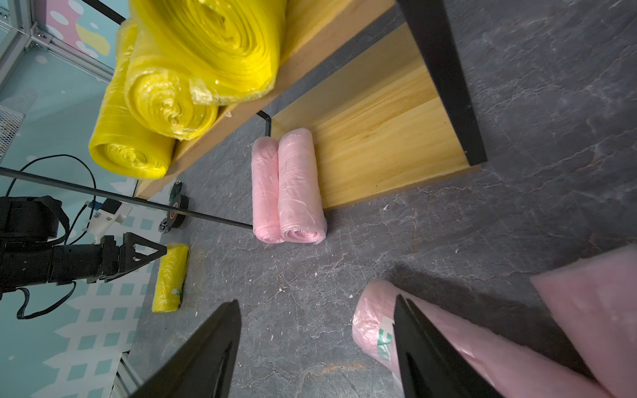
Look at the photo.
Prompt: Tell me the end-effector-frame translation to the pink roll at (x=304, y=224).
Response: Left 1.2 cm, down 4.7 cm, forward 13.6 cm.

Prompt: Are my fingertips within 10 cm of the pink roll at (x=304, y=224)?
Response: No.

